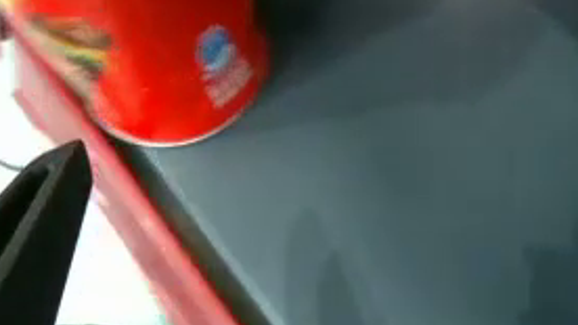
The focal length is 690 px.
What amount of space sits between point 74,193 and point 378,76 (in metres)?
0.137

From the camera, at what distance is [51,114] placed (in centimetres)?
26.1

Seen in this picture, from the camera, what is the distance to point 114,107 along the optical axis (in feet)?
0.685

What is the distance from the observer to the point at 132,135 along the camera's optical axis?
0.224 meters

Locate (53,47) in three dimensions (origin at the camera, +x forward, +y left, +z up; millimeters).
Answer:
(178, 60, 29)

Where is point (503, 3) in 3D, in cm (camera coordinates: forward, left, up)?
(23.7, -7.3, 5.4)

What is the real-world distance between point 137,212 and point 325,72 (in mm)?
78

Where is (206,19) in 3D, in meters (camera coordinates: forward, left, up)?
(0.183, 0.022, 0.037)

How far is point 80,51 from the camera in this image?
0.577ft

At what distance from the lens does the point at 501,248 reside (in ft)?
0.679

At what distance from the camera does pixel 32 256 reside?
0.100 m

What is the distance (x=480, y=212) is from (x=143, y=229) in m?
0.108

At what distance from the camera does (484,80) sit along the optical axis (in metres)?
0.228

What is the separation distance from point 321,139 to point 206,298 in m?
0.063

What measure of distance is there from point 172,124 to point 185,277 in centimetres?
4.8

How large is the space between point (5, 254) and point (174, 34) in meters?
0.096

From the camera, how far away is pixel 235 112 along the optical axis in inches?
8.92

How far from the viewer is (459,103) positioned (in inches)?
8.88
